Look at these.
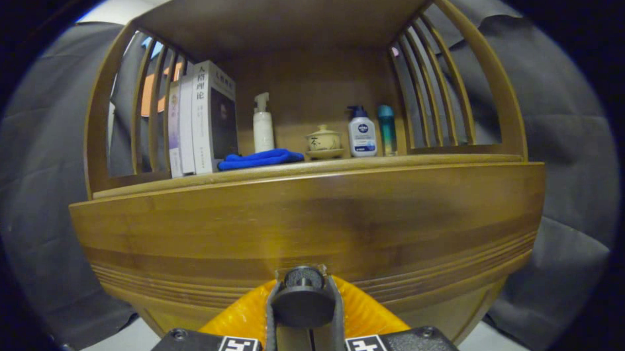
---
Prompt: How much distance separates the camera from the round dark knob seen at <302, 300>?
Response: 95 millimeters

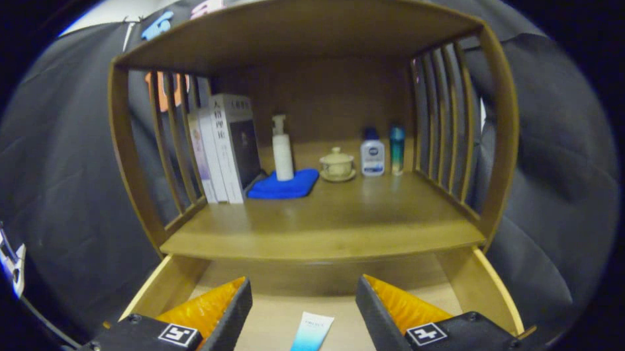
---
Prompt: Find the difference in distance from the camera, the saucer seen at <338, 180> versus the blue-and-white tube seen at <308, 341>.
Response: 289 millimeters

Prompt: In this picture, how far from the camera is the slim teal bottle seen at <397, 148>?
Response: 505 millimeters

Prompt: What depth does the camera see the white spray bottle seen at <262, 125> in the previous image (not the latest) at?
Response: 459 millimeters

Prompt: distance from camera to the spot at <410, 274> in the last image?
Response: 317 millimeters

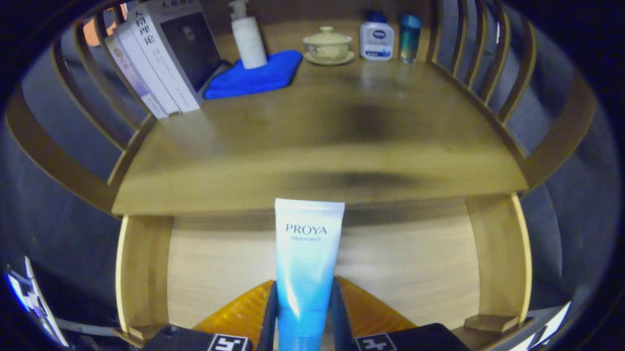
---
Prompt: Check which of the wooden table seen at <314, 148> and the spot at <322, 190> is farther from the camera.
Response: the wooden table seen at <314, 148>

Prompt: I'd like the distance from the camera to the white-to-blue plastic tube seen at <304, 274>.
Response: 113 millimeters

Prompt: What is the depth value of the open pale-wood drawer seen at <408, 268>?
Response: 235 millimeters

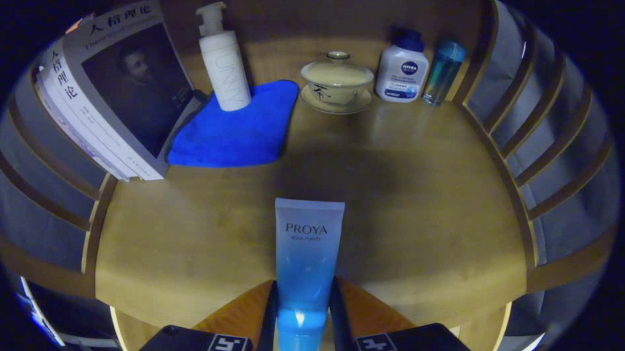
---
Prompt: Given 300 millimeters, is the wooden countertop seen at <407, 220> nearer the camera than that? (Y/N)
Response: Y

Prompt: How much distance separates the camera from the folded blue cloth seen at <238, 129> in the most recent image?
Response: 212 millimeters

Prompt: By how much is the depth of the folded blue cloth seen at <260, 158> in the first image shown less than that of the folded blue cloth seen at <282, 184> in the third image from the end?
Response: 103 millimeters

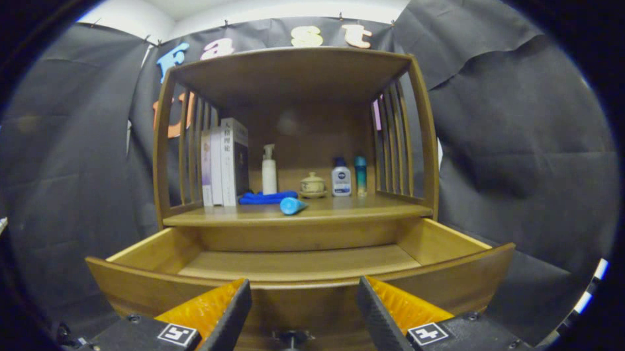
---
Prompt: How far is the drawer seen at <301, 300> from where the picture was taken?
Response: 134 millimeters

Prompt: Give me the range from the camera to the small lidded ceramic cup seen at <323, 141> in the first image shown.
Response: 426 millimeters

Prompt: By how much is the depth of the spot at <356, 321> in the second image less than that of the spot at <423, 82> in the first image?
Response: 129 millimeters

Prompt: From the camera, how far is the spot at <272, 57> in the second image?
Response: 418 millimeters

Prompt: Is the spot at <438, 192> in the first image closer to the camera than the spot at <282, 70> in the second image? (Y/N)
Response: Y

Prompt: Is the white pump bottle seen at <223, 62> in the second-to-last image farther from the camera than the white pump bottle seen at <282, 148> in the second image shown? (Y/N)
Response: N

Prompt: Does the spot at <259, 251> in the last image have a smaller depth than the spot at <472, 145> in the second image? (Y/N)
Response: N

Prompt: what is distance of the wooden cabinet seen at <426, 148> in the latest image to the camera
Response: 375 millimeters

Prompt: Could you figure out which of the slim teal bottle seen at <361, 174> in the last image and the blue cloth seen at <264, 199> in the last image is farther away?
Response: the slim teal bottle

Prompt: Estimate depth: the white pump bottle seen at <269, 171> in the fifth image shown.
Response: 651 millimeters

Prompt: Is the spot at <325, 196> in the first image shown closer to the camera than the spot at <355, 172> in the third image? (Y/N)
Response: Y

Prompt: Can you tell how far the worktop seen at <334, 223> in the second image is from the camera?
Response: 326 millimeters

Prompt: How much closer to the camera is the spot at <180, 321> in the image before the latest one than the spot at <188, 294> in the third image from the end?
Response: 117 millimeters

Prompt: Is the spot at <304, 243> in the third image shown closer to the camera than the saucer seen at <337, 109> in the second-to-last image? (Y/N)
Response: Y

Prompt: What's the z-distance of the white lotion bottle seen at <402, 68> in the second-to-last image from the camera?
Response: 206 millimeters

